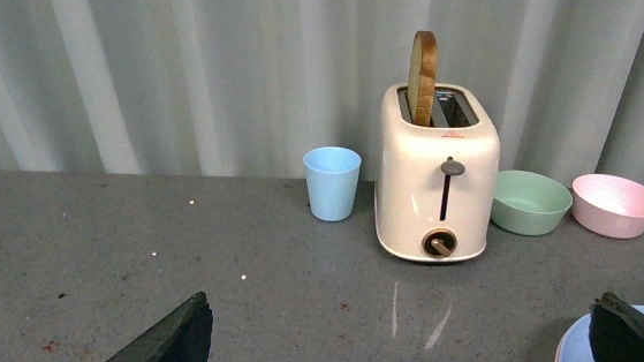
gripper tip distance to the toaster: 40.4 cm.
